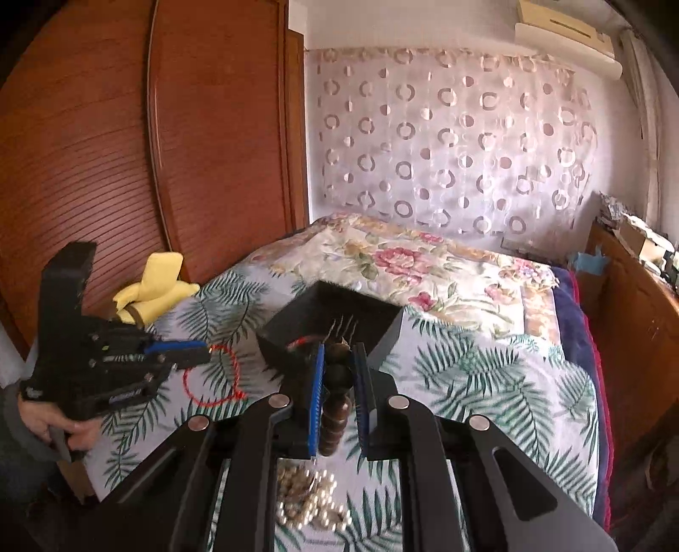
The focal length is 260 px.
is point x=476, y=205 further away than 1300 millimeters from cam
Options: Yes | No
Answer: Yes
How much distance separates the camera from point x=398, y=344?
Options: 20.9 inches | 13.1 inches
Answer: 13.1 inches
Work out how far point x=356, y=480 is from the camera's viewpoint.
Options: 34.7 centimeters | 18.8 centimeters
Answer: 18.8 centimeters
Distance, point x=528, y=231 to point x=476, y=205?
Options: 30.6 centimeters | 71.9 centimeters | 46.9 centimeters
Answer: 46.9 centimeters
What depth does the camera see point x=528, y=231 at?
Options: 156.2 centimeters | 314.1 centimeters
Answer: 156.2 centimeters
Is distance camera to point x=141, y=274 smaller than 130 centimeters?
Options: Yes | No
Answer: Yes
